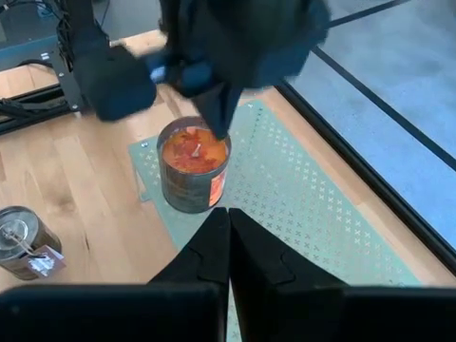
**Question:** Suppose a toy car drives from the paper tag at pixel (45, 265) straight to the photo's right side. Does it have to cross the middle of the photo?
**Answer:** Yes.

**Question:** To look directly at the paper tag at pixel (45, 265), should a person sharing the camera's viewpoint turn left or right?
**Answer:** Left.

